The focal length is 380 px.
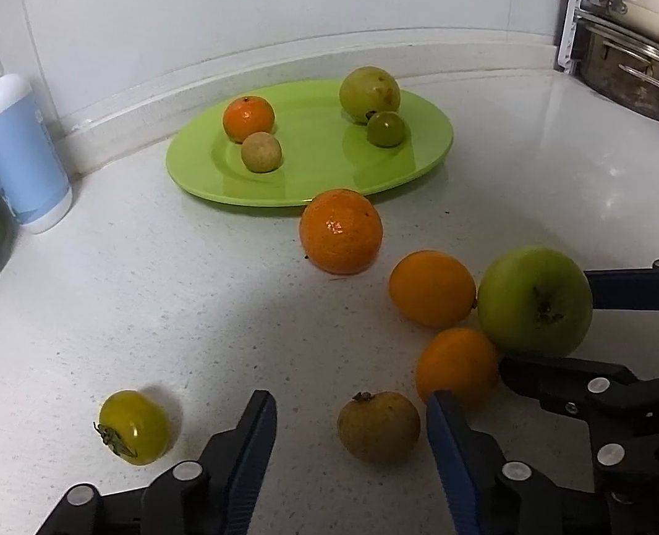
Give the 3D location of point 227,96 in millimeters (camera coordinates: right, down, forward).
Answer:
(-103, -172, 346)

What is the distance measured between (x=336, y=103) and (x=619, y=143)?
0.315 metres

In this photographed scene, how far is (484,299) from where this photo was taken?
5.44 inches

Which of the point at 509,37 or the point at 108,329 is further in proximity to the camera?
the point at 509,37

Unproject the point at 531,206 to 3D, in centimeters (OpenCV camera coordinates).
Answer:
(13.5, -4.4, 22.9)

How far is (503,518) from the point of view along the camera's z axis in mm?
57

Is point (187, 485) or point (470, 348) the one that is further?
point (470, 348)

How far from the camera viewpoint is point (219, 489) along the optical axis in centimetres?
6.8

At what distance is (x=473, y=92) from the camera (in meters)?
0.386

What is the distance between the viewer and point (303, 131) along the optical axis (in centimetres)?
30.4

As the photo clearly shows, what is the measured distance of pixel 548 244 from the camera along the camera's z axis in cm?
20.2

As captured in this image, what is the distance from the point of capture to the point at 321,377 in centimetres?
15.3

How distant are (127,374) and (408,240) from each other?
0.533ft

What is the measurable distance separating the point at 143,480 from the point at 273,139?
0.711ft

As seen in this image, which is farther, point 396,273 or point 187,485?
point 396,273

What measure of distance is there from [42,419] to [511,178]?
1.090 feet

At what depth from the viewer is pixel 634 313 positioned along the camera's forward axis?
0.530ft

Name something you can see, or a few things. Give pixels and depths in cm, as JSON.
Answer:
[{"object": "small brown fruit", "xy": [379, 427], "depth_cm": 11.4}]
